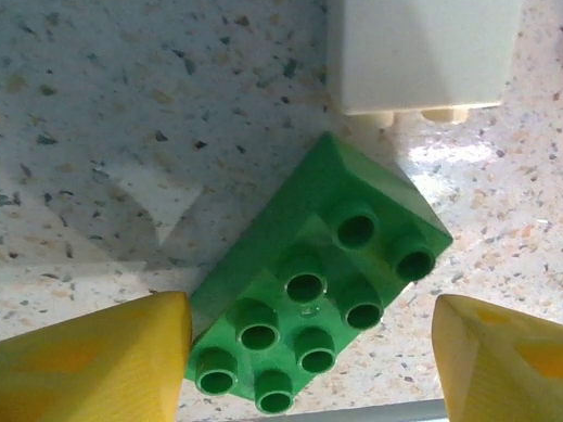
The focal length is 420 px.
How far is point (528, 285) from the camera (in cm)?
12.7
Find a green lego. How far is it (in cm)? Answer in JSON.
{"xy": [321, 292], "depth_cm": 8.6}
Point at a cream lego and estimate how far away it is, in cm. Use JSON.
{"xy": [430, 4], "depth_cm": 7.0}
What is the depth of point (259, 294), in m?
0.091
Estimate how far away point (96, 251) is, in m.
0.100
